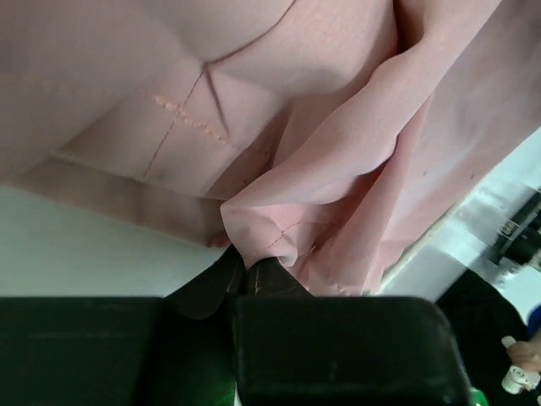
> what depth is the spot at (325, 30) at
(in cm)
9.3 cm
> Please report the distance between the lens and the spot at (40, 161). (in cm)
7.8 cm
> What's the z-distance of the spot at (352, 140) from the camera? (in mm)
107 mm
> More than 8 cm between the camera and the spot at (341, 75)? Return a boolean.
true
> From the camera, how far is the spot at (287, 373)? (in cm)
3.0 cm
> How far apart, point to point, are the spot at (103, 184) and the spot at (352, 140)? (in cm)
7.6 cm
